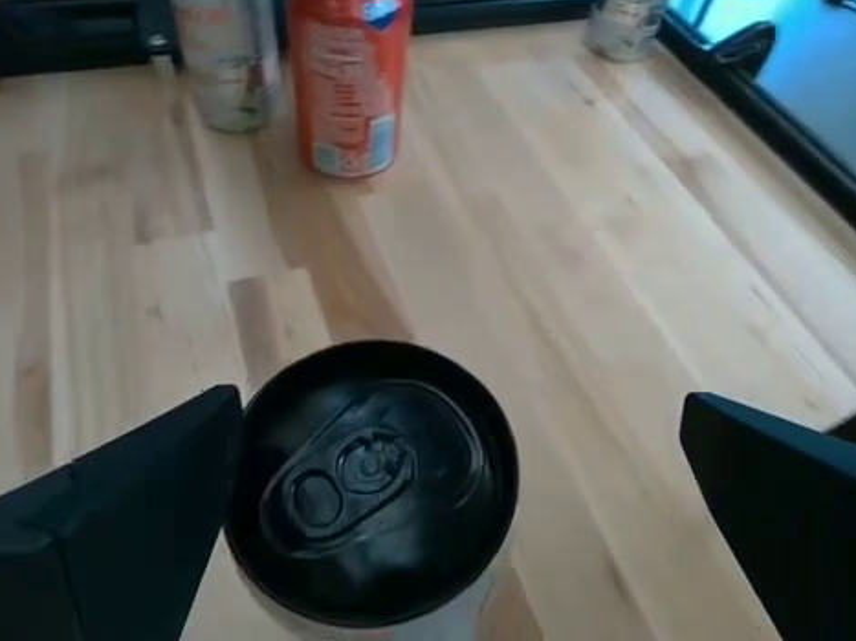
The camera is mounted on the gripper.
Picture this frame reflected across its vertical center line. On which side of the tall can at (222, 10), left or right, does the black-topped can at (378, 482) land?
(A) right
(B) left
(B)
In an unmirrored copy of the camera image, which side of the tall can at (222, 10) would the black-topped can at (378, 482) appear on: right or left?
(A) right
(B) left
(A)
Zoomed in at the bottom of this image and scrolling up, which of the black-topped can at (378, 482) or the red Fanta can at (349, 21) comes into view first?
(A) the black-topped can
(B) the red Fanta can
(A)
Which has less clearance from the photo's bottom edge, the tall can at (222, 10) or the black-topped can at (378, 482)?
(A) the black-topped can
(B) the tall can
(A)
